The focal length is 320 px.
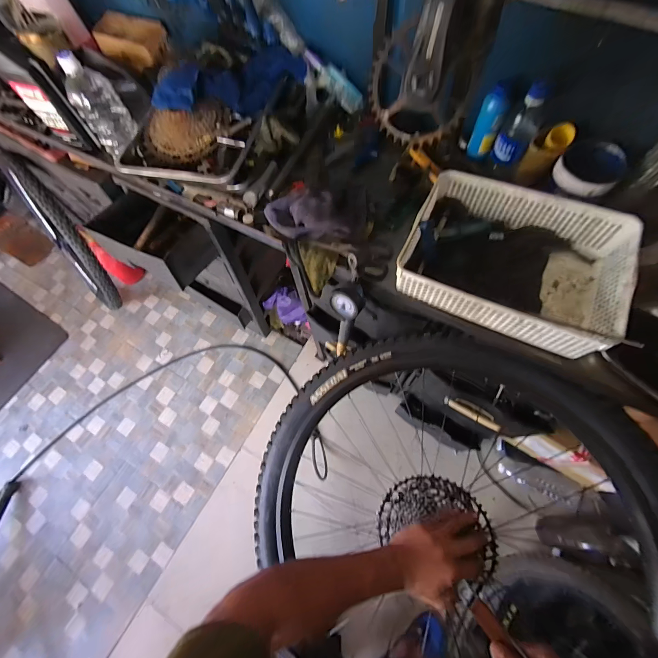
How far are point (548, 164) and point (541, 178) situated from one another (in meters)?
0.025

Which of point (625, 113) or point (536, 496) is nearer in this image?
point (625, 113)

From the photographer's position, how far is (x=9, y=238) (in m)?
1.609

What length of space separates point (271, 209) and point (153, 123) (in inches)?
12.94

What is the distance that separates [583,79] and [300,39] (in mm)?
554

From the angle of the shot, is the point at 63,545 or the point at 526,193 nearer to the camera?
the point at 526,193

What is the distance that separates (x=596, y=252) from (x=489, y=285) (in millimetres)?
203

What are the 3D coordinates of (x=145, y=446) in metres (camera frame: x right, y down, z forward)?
(-0.784, 0.500, 1.329)

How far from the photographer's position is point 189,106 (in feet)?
2.085

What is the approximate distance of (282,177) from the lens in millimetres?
678

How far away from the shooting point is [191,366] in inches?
57.31

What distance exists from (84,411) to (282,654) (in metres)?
1.343

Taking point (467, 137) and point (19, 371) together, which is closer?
point (467, 137)

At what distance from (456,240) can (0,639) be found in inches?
75.60

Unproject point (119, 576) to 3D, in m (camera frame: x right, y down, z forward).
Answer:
(-0.777, 0.913, 1.154)

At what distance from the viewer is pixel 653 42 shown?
1.480ft

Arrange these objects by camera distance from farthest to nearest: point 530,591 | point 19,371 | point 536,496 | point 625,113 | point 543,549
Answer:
point 19,371
point 536,496
point 543,549
point 530,591
point 625,113

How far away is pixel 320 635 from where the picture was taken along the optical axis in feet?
1.976

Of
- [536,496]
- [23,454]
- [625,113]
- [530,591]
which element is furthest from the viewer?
[23,454]

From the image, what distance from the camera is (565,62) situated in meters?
0.532

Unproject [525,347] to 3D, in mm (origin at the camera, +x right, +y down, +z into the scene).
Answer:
(327, 30, 532)

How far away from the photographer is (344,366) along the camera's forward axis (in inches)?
26.61

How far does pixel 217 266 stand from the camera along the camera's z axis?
1.105m
